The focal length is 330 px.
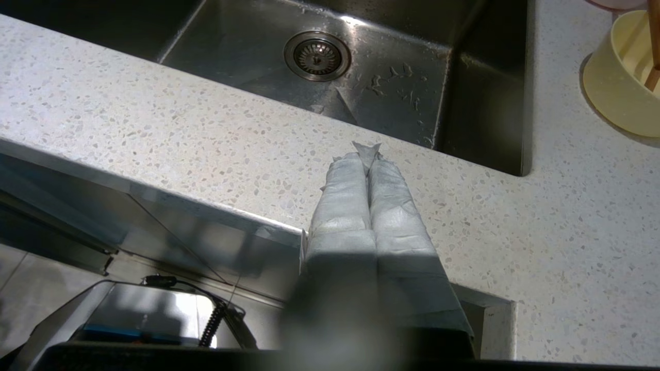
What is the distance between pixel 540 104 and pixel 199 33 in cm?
55.4

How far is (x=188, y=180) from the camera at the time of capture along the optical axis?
227mm

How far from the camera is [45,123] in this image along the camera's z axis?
23.4cm

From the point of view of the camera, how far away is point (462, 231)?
0.769ft

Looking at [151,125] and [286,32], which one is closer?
[151,125]

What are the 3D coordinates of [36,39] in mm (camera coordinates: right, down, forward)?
(-236, -119, 264)

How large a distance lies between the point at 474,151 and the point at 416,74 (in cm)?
26.6

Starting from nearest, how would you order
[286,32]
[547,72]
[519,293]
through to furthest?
[519,293]
[547,72]
[286,32]

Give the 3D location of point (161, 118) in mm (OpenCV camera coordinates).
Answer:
(-126, -52, 245)

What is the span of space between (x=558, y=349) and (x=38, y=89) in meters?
0.403

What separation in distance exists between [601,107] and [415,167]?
0.190 metres

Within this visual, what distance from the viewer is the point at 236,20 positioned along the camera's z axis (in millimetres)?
611

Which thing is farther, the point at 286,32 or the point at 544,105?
the point at 286,32

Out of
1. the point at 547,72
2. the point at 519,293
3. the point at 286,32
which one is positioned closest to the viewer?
the point at 519,293

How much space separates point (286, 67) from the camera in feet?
1.896

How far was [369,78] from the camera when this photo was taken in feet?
1.922

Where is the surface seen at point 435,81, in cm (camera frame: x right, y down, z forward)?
(19.0, -19.3, 59.9)

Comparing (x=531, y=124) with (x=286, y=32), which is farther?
(x=286, y=32)

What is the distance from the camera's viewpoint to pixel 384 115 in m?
0.555

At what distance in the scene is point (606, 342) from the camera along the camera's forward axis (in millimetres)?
212

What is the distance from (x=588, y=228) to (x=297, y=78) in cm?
46.4

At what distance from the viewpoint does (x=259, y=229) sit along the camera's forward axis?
23.3 cm

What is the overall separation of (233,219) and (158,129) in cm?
8.7
